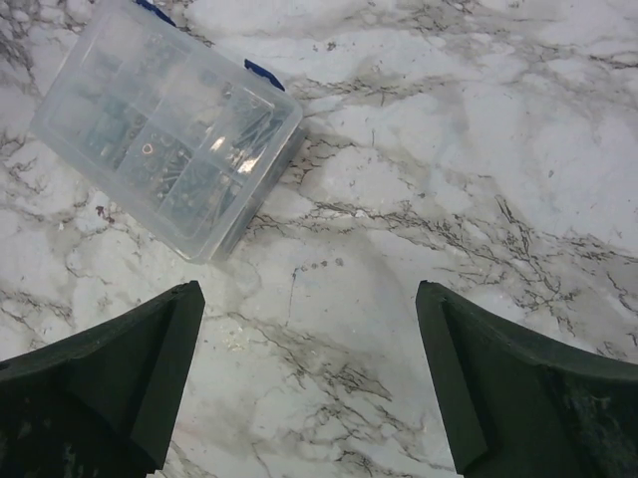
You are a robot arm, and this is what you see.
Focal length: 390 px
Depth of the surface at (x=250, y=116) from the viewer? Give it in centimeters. Roughly 26.9 cm
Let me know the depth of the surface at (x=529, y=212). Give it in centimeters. Roughly 25.3 cm
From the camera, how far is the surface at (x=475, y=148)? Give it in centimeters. Roughly 26.6 cm
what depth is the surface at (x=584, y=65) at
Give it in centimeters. Roughly 25.2 cm
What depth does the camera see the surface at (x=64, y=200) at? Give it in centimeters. Roughly 36.0 cm
